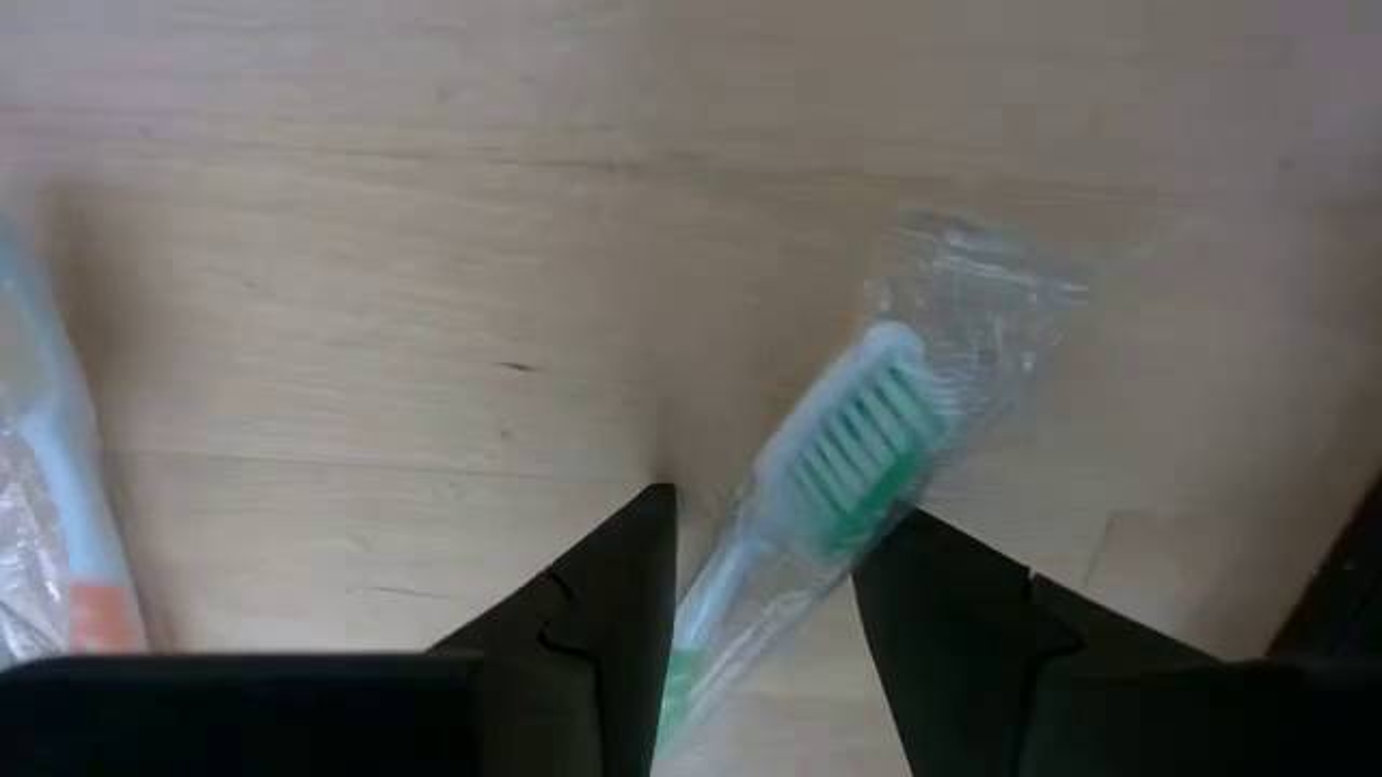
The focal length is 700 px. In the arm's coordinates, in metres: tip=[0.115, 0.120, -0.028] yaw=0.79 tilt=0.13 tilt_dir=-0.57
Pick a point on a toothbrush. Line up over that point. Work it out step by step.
Toothbrush: at (39, 374)
Where the gripper would land: (761, 509)
Error right in the picture ≈ -0.090 m
Error up in the picture ≈ 0.030 m
Picture right, in the arm's axes = (cos(yaw), sin(yaw)) = (cos(0.79), sin(0.79)) = (0.704, 0.710)
Picture up, in the arm's axes = (-sin(yaw), cos(yaw)) = (-0.710, 0.704)
Move = error right × picture right + error up × picture up = -0.090 × (0.704, 0.710) + 0.030 × (-0.710, 0.704) = (-0.085, -0.043) m
Target = tip + move = (0.115, 0.120) + (-0.085, -0.043) = (0.030, 0.077) m
Distance to move = √((-0.085)² + (-0.043)²) = 0.095 m
Lined up already (within 0.02 m)? 0.095 ≥ 0.02, so no
